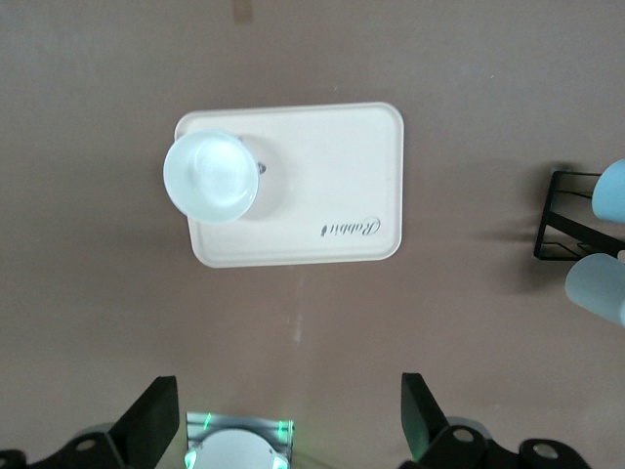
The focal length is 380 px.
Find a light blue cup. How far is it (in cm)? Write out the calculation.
Pixel: (209, 168)
Edges: (163, 176), (258, 176)
Size in the image = 258 - 163 = 95 px
Actual size ≈ 11.9 cm
Depth = focal length * actual size / size in the image = 380 * 11.9 / 95 = 47.6 cm
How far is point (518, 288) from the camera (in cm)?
58.7
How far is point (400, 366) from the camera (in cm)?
63.6
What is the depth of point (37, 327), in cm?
61.6
